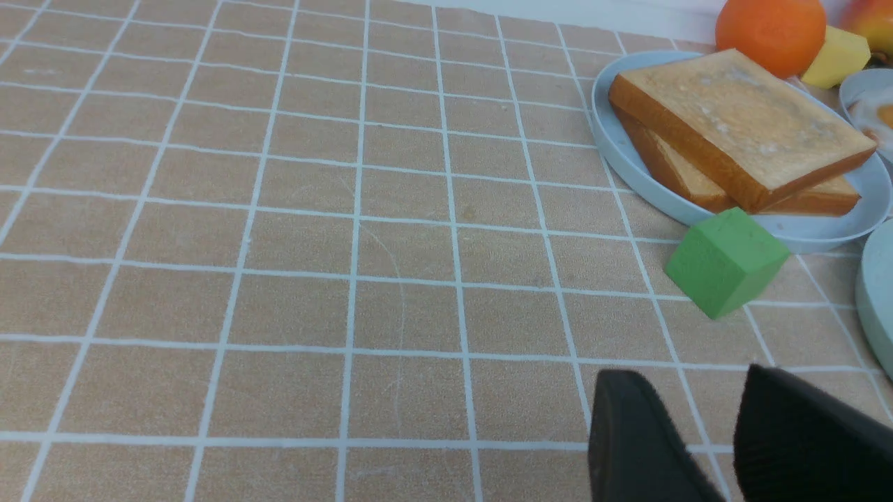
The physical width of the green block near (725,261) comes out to 1.8 inches.
